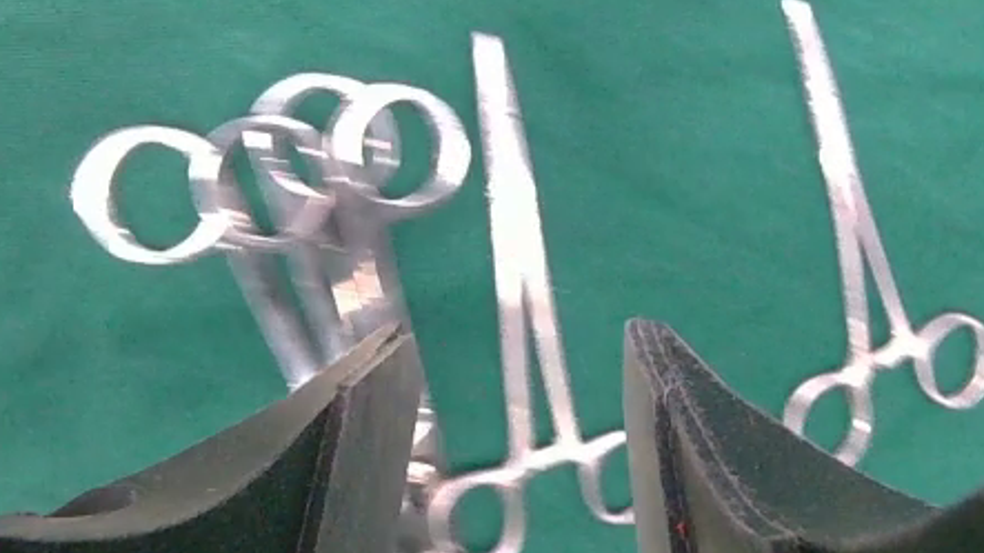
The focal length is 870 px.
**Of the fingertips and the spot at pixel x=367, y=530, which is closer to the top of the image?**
The fingertips are nearer the top of the image than the spot at pixel x=367, y=530.

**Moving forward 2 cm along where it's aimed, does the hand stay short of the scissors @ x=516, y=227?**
yes

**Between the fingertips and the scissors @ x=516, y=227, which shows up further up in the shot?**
In the shot, the scissors @ x=516, y=227 appears further up.

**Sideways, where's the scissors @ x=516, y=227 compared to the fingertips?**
About 0.3 cm to the left.

